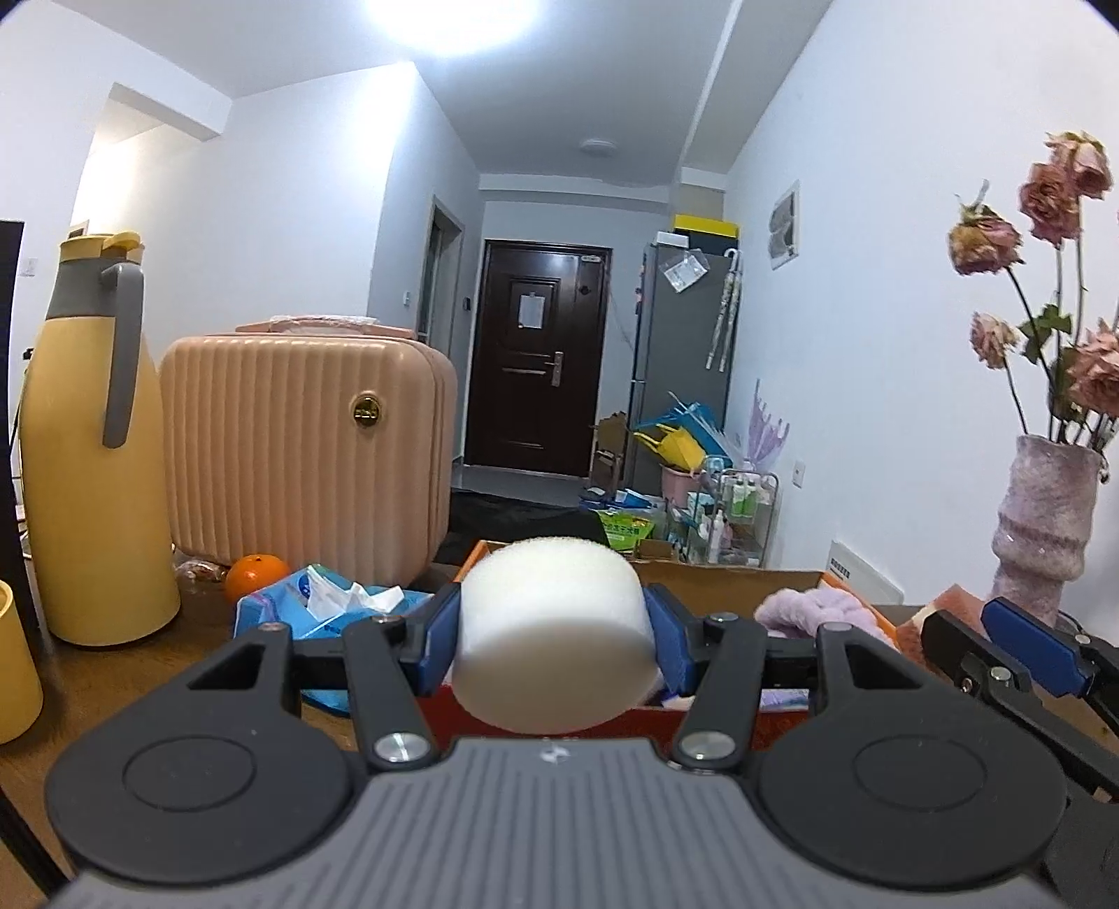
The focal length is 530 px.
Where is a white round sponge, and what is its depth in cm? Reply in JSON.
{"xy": [557, 652], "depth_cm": 11.4}
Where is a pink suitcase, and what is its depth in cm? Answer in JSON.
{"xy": [308, 449], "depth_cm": 41.4}
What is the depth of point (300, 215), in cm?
243.1
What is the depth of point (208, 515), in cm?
43.0
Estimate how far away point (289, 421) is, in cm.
41.1
